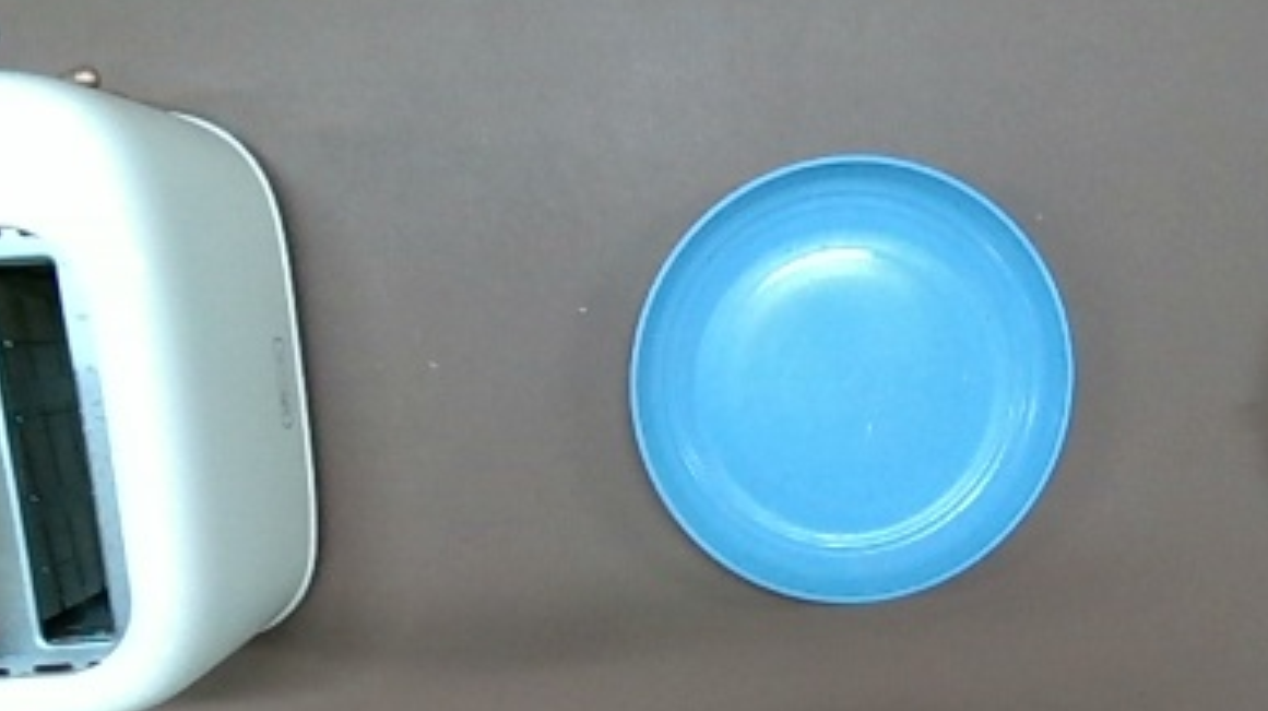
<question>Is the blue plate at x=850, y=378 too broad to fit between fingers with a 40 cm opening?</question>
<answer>no</answer>
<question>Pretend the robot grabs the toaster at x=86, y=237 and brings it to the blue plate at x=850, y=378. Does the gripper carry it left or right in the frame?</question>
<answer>right</answer>
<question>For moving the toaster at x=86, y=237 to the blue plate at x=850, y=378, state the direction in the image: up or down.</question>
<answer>down</answer>
